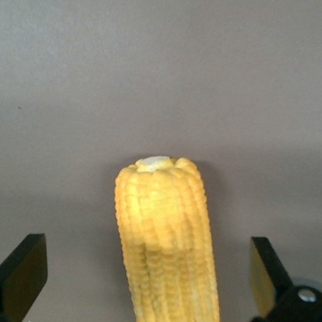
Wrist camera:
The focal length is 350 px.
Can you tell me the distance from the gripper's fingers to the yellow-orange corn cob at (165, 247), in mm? 18 millimeters
